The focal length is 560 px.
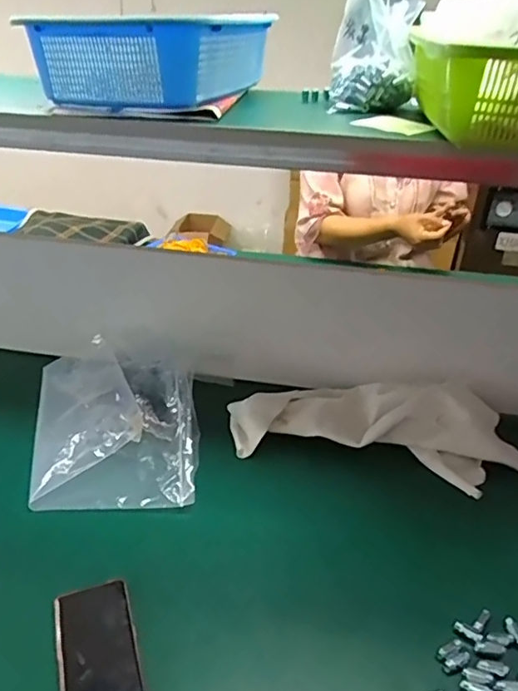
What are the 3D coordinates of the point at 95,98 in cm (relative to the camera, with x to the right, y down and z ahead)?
(-18.8, -28.3, 64.2)

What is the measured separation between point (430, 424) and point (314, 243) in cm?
74.7

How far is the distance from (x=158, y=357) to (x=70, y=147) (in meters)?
0.344

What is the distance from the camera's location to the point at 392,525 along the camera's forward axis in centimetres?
76.2

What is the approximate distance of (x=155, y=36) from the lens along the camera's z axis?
567 millimetres

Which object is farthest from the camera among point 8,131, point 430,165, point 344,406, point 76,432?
point 344,406

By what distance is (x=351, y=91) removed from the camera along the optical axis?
2.244ft

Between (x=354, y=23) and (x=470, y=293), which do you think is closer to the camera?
(x=354, y=23)

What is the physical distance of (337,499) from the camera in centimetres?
79.0

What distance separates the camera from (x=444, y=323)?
0.890 m

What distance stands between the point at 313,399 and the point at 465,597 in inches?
12.90

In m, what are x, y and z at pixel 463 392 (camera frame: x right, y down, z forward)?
(0.314, 0.072, 0.861)

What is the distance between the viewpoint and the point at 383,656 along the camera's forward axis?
76.4 centimetres

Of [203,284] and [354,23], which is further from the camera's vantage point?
[203,284]

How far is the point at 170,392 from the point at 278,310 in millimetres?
217

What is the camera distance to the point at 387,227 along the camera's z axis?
1.273 m

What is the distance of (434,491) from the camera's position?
0.785 metres

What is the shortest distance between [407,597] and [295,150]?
1.907ft

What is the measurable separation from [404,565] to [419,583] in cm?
2.8

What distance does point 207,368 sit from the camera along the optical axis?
93.4 centimetres

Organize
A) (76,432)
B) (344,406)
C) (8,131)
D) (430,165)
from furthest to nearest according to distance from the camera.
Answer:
(344,406)
(76,432)
(8,131)
(430,165)

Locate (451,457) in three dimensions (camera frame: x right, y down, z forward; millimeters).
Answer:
(281, 164, 816)

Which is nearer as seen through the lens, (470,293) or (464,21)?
(464,21)
